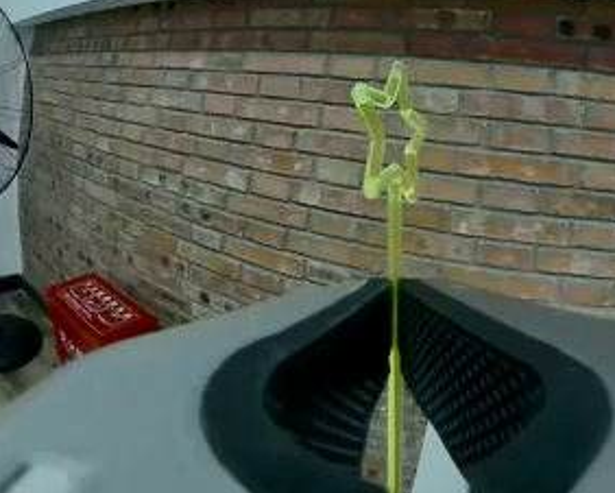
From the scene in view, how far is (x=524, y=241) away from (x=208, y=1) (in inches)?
39.16

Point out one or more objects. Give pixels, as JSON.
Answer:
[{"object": "stick", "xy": [393, 227]}]

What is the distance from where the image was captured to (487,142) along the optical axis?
1.766 ft

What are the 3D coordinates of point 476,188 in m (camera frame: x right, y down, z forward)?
(0.322, -0.096, 0.574)

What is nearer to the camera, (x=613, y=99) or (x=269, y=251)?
(x=613, y=99)

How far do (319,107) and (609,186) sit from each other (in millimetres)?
625

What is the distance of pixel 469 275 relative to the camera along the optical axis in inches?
24.79

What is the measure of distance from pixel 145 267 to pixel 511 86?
3.792 ft

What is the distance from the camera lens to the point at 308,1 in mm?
616

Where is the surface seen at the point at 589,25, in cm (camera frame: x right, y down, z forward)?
(52.8, -38.0, 37.0)

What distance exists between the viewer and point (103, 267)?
1.243 meters

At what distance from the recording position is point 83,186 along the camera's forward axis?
1.208 metres

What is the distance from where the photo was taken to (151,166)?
0.978 metres

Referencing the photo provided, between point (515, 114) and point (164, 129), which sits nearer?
point (515, 114)

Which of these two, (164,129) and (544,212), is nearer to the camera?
(544,212)

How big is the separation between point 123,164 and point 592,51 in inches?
52.25

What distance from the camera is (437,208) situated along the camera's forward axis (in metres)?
0.621

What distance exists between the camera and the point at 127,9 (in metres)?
0.911
